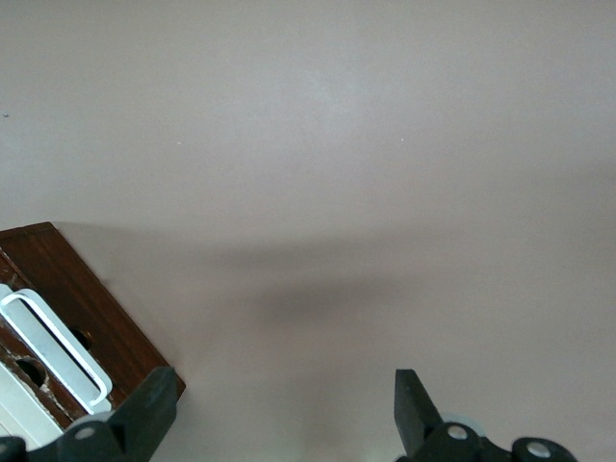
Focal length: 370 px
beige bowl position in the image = Beige bowl not found.
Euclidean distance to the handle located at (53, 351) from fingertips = 416 mm.
